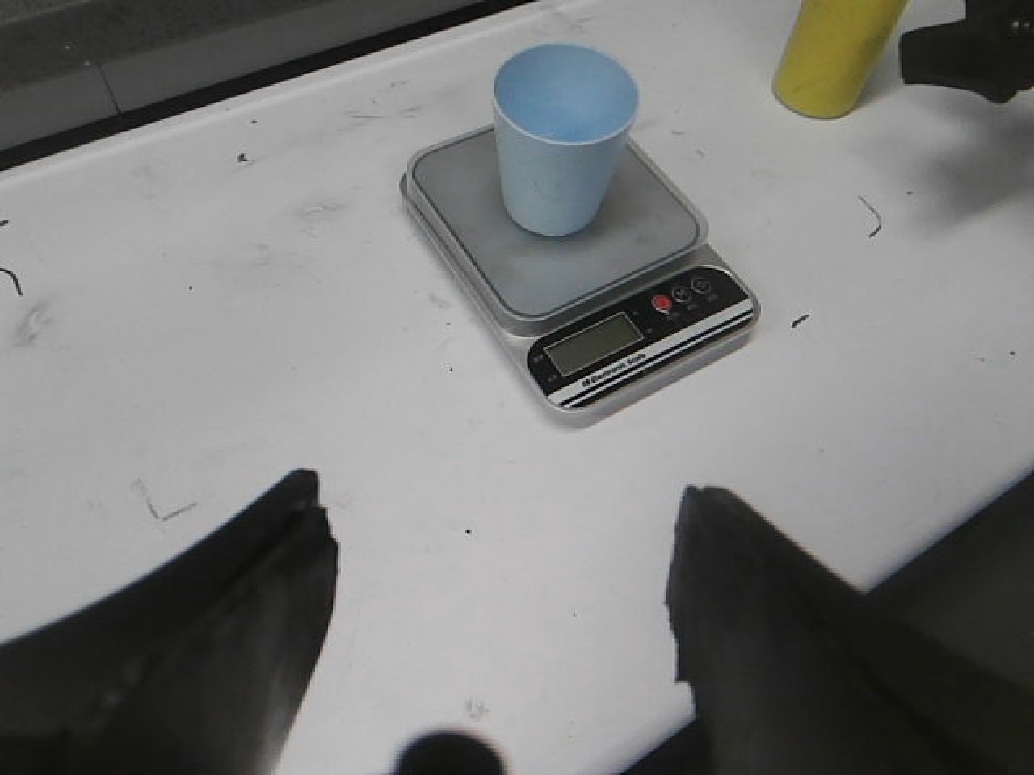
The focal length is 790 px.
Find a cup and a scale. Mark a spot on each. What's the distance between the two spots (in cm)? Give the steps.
Cup: at (566, 104), depth ≈ 43.4 cm
Scale: at (605, 314), depth ≈ 45.1 cm
Gap in the image plane ≈ 11.6 cm
Depth gap = 45.1 − 43.4 = 1.7 cm
Distance = √(gap in the image plane² + depth gap²) = √(11.6² + 1.7²) = 11.7 cm
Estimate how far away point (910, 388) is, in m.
0.461
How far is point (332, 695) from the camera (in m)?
0.352
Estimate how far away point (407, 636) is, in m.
0.367
